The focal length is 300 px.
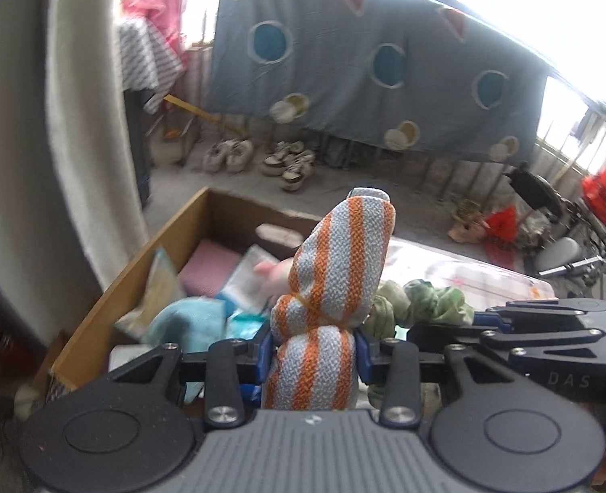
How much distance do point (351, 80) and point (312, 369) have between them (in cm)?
143.6

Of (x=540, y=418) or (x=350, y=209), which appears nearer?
(x=540, y=418)

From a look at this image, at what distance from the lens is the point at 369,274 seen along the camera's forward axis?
0.388ft

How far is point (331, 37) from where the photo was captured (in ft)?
3.752

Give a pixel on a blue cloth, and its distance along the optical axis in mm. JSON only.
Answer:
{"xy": [188, 320], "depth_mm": 327}

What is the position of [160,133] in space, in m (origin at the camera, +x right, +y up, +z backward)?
(-0.790, 0.630, -1.467)

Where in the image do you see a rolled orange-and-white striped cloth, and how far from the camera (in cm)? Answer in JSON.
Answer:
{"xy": [337, 264], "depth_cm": 11.9}

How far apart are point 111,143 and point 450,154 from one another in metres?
1.482

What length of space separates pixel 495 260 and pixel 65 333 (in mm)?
1735

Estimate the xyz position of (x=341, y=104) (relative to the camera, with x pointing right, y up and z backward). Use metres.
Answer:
(0.181, 0.690, -1.349)

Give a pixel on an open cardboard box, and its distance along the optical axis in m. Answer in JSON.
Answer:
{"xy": [121, 280], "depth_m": 0.331}

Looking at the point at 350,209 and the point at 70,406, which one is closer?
the point at 70,406

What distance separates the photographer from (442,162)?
1496 millimetres

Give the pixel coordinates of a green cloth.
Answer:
[430, 300]

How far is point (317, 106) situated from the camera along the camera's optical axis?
137.8 centimetres

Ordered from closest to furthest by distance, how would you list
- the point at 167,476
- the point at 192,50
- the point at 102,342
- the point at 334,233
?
the point at 167,476, the point at 334,233, the point at 102,342, the point at 192,50

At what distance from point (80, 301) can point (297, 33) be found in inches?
54.68

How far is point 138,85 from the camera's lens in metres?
0.780

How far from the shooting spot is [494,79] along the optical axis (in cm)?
107.3

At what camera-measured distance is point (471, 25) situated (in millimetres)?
940

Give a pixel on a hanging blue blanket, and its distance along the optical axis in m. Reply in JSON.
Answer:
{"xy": [370, 71], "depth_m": 1.208}

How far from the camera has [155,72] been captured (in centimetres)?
80.6
